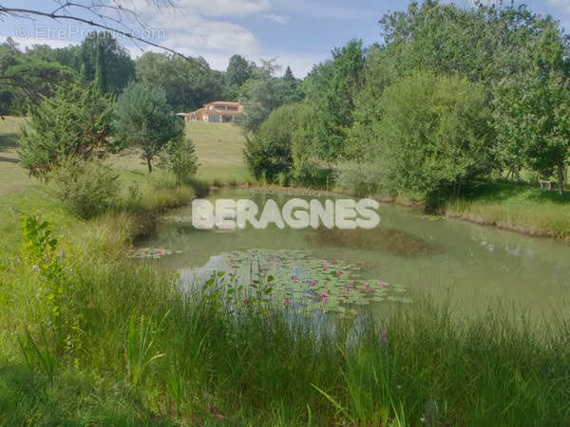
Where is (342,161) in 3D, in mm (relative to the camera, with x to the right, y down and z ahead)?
(3293, -2967, 24328)

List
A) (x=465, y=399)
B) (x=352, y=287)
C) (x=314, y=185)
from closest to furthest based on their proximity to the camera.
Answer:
(x=465, y=399) < (x=352, y=287) < (x=314, y=185)

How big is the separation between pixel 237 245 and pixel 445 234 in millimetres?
6698

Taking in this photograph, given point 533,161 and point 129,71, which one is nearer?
point 533,161

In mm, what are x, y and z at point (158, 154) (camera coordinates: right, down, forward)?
(-6502, -3044, 21766)

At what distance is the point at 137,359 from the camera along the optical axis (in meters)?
3.12

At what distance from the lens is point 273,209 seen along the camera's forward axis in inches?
734

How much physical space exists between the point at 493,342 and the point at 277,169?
23347 millimetres

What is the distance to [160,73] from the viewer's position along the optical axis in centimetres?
6381

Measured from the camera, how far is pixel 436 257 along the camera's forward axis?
10.4 metres

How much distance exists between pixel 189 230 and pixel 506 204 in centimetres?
1141

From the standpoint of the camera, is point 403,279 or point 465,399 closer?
point 465,399

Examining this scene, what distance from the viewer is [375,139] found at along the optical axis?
21.3 m

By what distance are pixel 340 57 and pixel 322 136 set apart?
4978 millimetres

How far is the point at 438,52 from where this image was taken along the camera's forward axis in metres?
23.1

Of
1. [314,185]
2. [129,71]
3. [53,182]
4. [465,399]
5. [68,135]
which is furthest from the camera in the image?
[129,71]

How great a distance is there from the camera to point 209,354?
3207 mm

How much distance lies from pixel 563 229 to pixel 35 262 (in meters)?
13.5

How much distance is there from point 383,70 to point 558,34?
8537mm

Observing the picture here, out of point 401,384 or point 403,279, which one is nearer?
point 401,384

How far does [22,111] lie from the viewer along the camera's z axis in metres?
2.55

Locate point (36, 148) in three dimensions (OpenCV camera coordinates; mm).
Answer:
(-7255, -1900, 12398)

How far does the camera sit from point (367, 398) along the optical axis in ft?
8.58
